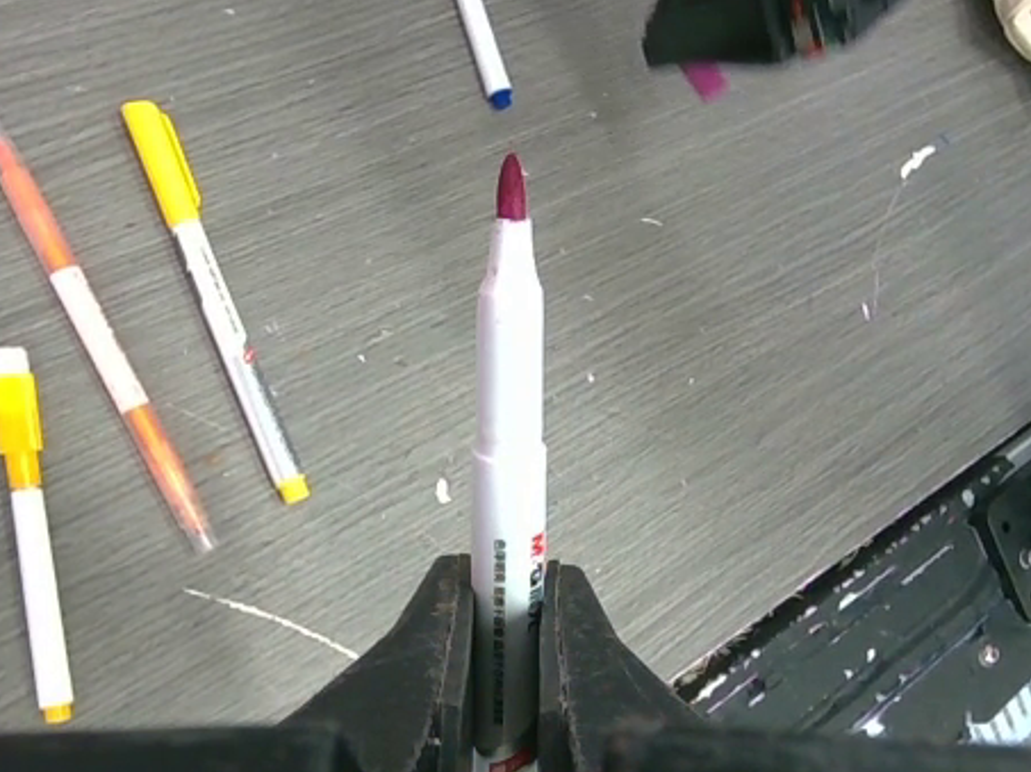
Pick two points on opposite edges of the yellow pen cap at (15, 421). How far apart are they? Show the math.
Real size ~ 4.2 cm
Edges: (5, 349), (25, 487)
Apparent size = sqrt((25 - 5)**2 + (487 - 349)**2) = 139 px
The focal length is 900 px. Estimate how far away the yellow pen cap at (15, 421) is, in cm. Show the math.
Distance from the camera = focal length * real size / apparent size = 900 * 4.2 / 139 = 27.2 cm
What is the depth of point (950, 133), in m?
0.465
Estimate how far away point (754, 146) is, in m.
0.410
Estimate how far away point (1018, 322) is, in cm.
47.6
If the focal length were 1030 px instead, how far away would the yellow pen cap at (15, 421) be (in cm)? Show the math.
Distance from the camera = focal length * real size / apparent size = 1030 * 4.2 / 139 = 31.1 cm
